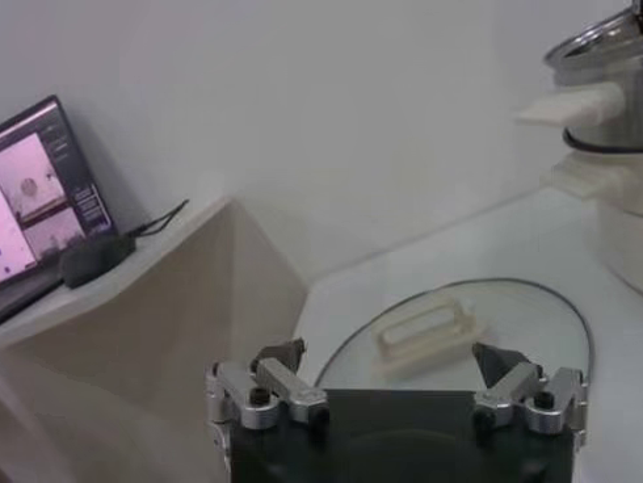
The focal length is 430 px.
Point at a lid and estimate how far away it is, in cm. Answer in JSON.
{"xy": [407, 351], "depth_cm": 41.1}
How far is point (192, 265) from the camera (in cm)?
78.9
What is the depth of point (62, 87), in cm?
69.8
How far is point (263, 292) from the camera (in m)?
0.80
